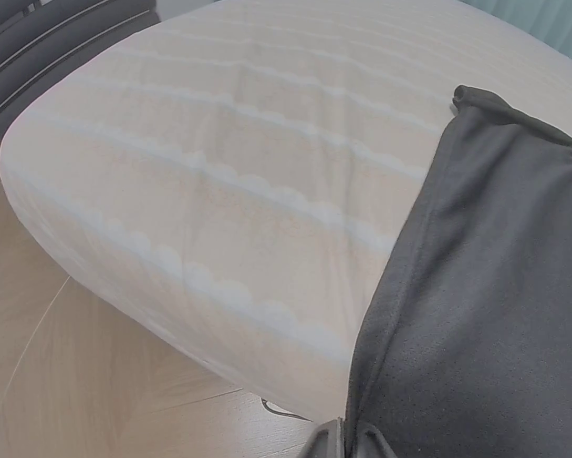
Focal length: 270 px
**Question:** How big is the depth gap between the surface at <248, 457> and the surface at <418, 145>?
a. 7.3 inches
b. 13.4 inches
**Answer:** a

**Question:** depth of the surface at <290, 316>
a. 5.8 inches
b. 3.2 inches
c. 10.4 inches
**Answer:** a

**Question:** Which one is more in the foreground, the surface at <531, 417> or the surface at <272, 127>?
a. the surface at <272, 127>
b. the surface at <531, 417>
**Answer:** b

